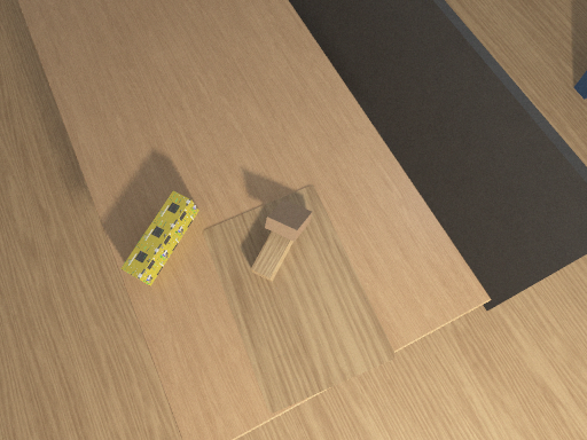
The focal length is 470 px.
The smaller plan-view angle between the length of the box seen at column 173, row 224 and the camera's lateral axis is 61°.
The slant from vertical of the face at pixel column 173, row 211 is 89°.
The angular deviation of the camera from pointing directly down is 21°.
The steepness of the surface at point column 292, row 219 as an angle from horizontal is 34°.
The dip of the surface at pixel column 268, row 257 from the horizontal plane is 0°.
